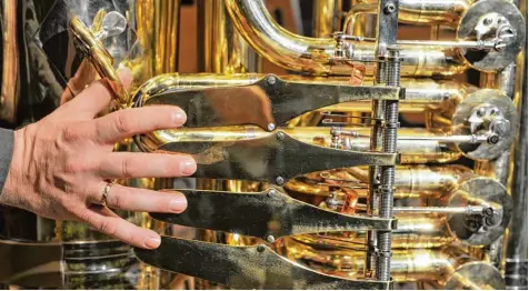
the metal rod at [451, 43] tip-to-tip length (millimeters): 89
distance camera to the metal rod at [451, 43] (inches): 38.6
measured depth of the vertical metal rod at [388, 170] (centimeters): 92.8
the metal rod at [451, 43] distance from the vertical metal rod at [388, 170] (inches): 5.5
